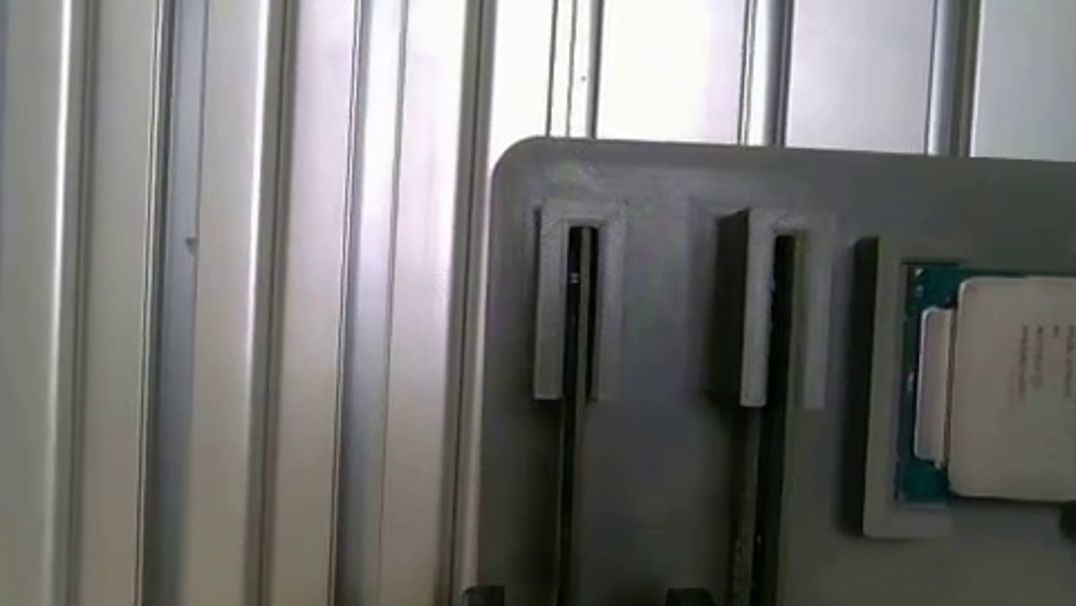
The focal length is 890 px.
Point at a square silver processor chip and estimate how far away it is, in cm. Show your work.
Position in the image: (1047, 369)
Opposite edges: (1043, 498), (1053, 276)
Size in pixels = √((1053 - 1043)² + (498 - 276)²) = 222 px
Actual size ≈ 4.2 cm
Depth = focal length · actual size / size in pixels = 890 · 4.2 / 222 = 16.8 cm
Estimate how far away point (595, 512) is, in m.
0.177
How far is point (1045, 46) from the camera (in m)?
0.183
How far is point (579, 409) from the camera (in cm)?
15.9
